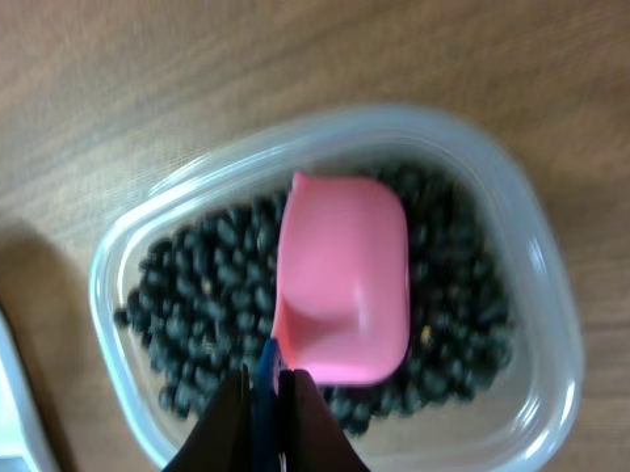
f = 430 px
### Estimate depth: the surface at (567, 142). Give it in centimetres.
16.9 cm

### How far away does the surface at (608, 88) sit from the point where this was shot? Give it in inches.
6.4 in

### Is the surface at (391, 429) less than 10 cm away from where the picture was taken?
no

